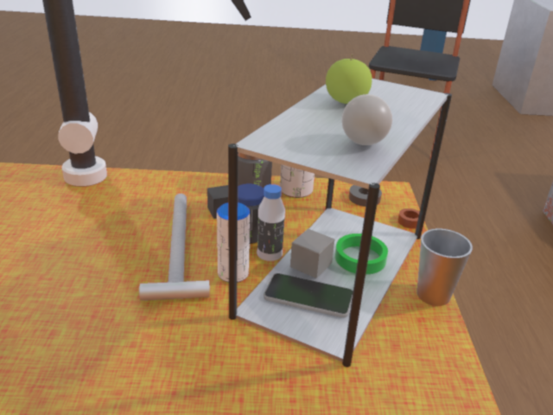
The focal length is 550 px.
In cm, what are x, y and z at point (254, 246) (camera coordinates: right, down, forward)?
(-4.2, 7.4, 103.2)

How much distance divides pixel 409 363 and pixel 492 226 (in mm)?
1728

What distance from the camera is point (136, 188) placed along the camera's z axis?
119.8cm

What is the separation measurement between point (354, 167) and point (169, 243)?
1.566 feet

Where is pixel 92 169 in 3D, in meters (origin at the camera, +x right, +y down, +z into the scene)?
(-0.397, -0.083, 1.193)

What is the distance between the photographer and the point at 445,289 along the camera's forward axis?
0.884 metres

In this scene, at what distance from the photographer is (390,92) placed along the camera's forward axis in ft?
3.016

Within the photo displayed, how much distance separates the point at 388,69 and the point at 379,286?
200.9cm

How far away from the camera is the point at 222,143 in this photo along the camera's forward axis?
294.8 cm

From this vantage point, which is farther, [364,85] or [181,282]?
[181,282]

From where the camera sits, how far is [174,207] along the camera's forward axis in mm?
1098

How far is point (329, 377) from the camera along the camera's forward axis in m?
0.770

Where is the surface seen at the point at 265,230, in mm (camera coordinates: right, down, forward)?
(-19, 40, 964)

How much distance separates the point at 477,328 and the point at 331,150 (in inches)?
52.28

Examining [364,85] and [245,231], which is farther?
[245,231]

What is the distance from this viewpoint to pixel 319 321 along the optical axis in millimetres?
856

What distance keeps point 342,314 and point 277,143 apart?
306 mm

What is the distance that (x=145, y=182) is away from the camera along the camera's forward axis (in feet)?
4.011

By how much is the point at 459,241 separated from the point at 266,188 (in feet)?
1.103

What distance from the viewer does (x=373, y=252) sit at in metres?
1.019
